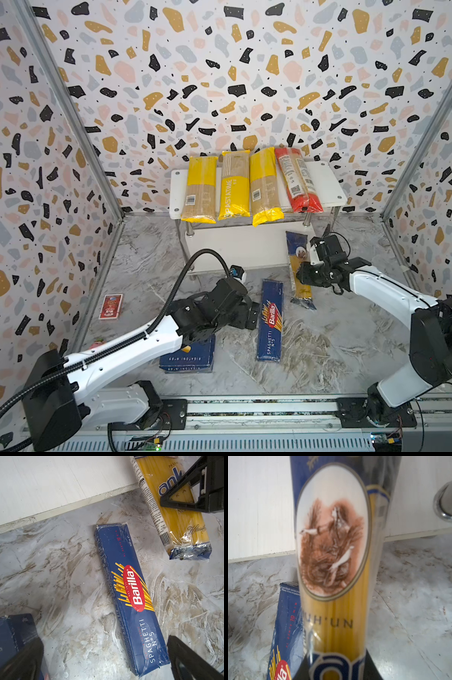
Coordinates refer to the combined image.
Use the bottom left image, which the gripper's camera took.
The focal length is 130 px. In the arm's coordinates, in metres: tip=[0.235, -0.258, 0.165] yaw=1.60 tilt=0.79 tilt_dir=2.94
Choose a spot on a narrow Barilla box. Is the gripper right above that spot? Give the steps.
Narrow Barilla box: at (130, 595)
Going straight down, the gripper lands at: (87, 625)
Gap right in the image: about 0.071 m
Gap up in the image: about 0.049 m
Image right, in the arm's axes = (cos(yaw), sin(yaw)) = (cos(1.60), sin(1.60)) = (-0.029, 1.000)
Image up, in the arm's axes = (-sin(yaw), cos(yaw)) = (-1.000, -0.029)
Move = gap right * image right + gap up * image up = 0.071 * (-0.029, 1.000) + 0.049 * (-1.000, -0.029) = (-0.051, 0.070) m
Goal = tip + move = (0.235, -0.258) + (-0.051, 0.070) = (0.184, -0.188) m
Length of the move = sqrt((-0.051)^2 + 0.070^2) = 0.087 m
Lined up (within 0.02 m)? 0.087 >= 0.02, so no
